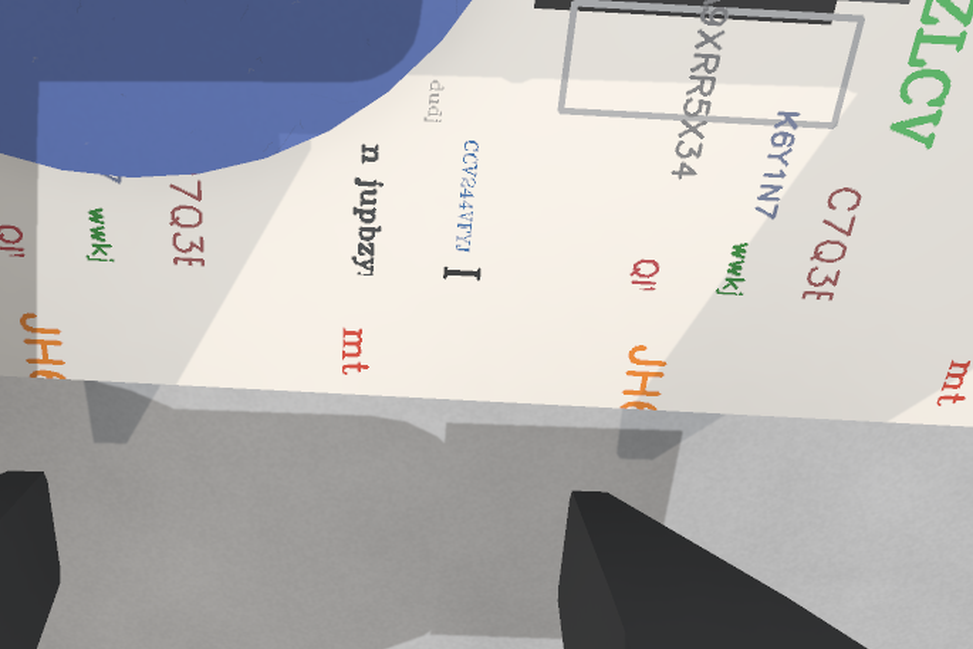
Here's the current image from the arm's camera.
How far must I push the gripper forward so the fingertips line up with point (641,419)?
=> 1.1 centimetres
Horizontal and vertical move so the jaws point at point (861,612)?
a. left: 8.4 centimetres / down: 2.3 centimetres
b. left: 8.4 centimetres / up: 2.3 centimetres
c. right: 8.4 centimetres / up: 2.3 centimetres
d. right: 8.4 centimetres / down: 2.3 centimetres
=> d
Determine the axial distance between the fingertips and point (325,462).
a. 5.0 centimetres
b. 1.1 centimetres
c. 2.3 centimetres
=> b
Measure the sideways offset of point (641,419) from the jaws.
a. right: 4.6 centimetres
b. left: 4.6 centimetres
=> a
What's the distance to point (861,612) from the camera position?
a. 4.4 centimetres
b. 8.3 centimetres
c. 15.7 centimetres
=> c
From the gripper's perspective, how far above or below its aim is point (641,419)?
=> Up: 1.2 centimetres
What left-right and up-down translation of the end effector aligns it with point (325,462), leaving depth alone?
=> Right: 0.2 centimetres / up: 0.5 centimetres
